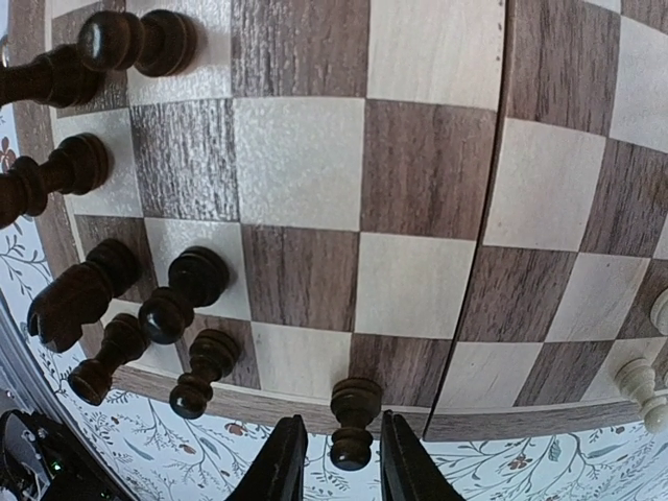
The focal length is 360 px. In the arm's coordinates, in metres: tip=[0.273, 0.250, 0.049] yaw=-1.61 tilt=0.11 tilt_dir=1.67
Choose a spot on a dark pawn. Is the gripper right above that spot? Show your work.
Dark pawn: at (157, 42)
Spot straight below the gripper: (340, 430)
Offset right in the image ~ -0.035 m
Offset up in the image ~ 0.101 m
Image right, in the arm's axes = (cos(yaw), sin(yaw)) = (cos(-1.61), sin(-1.61)) = (-0.039, -0.999)
Image up, in the arm's axes = (-sin(yaw), cos(yaw)) = (0.999, -0.039)
Move = offset right * image right + offset up * image up = -0.035 * (-0.039, -0.999) + 0.101 * (0.999, -0.039) = (0.102, 0.031) m
Target = tip + move = (0.273, 0.250) + (0.102, 0.031) = (0.375, 0.281) m
Length of the move = sqrt(0.102**2 + 0.031**2) = 0.107 m
Lined up (within 0.02 m)? 0.107 >= 0.02, so no
